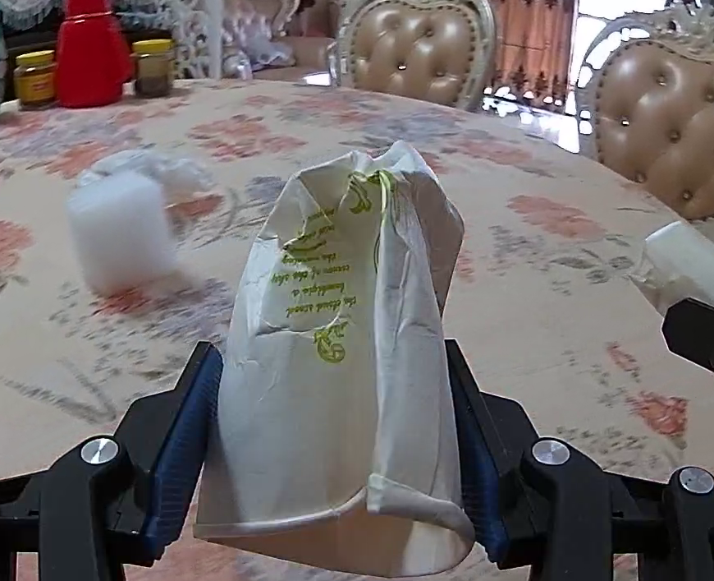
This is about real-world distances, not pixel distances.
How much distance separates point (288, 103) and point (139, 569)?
0.840 m

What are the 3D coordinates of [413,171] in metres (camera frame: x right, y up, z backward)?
(0.012, 0.025, -0.107)

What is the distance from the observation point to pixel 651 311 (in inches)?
13.85

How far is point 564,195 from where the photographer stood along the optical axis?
0.560 m

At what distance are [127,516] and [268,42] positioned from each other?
362.8 centimetres

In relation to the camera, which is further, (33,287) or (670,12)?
(670,12)

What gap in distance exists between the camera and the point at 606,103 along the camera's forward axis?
3.332 ft

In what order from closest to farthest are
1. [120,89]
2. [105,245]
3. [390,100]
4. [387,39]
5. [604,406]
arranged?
[604,406]
[105,245]
[120,89]
[390,100]
[387,39]

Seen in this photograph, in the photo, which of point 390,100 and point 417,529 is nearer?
point 417,529

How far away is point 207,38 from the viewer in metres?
2.329

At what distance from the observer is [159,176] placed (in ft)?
1.331

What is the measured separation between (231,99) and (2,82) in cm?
44.7

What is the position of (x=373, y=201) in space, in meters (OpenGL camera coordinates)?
(0.003, 0.018, -0.100)

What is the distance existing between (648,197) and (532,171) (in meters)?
0.170

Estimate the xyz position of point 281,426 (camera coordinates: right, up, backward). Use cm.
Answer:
(-1.4, -2.5, -9.0)

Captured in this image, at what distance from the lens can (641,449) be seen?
23.2cm

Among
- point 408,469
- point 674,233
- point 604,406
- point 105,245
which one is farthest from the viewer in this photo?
point 105,245

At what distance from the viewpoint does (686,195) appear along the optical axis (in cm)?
95.9

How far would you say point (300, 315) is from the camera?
98 mm

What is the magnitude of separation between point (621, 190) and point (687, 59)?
2.013ft

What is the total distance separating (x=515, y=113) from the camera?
15.863ft

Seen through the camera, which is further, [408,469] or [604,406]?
[604,406]

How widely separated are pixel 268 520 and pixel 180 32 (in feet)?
9.569
